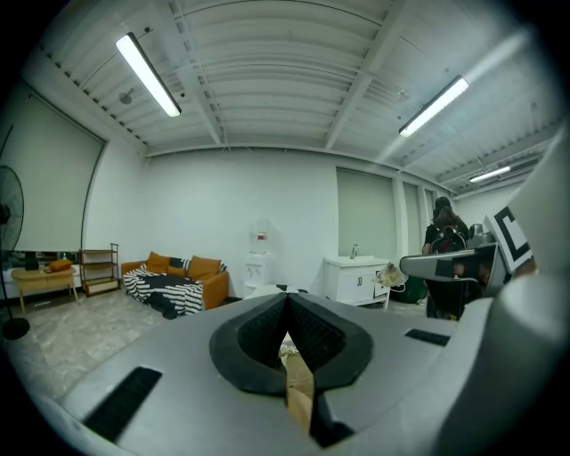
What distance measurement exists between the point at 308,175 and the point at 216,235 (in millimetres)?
1834

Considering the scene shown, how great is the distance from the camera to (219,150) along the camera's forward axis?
85.22 inches

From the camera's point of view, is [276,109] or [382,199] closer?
[276,109]

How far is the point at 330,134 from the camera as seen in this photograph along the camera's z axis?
181.5 cm

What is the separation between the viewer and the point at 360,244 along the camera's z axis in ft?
7.594

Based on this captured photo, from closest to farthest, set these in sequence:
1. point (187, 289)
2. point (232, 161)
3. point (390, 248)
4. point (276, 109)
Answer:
point (187, 289) → point (276, 109) → point (232, 161) → point (390, 248)

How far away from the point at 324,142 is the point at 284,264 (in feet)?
7.281

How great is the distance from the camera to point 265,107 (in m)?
1.490

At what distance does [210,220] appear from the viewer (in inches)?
79.28

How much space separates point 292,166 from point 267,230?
1239mm

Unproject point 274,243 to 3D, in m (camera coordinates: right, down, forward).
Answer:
(-0.188, 0.234, 2.062)

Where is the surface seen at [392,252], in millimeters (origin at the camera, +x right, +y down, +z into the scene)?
(2203, 502, 2367)

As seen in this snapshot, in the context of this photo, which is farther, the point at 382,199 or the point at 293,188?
the point at 382,199

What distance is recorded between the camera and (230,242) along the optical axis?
2004 mm

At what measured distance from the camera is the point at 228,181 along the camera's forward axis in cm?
211.0

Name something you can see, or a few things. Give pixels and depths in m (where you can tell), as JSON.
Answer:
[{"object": "white cabinet", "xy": [357, 277], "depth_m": 1.644}, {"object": "orange sofa", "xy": [192, 272], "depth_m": 1.735}, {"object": "water dispenser", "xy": [257, 263]}]

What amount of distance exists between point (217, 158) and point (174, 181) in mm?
953

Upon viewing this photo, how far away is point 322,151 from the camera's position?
2.185 metres
